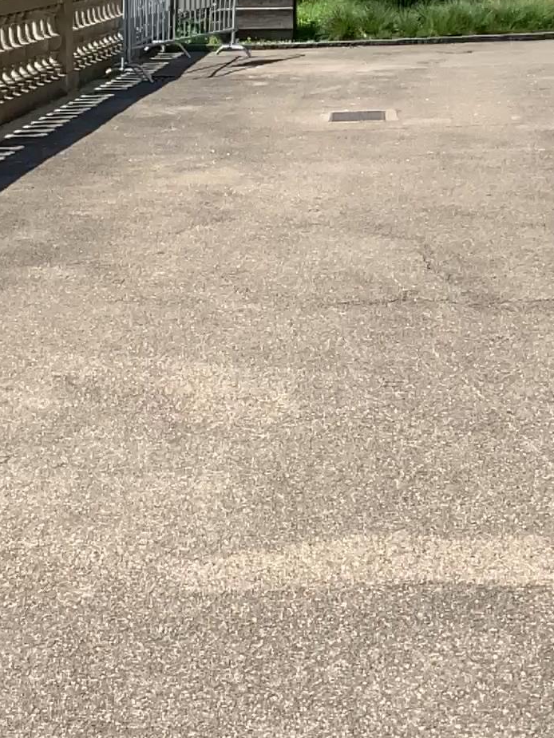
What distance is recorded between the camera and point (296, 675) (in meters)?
2.75

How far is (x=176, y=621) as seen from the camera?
299cm

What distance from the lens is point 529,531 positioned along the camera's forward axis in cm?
338

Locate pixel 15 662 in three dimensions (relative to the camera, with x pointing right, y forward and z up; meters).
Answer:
(-0.57, 2.81, -0.64)

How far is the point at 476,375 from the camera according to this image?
440cm

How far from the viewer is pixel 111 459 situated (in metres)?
3.90

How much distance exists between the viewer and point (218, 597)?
3094 millimetres

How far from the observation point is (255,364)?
4614 millimetres

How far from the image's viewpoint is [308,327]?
4.93 meters

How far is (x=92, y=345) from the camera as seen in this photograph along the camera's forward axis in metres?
4.91
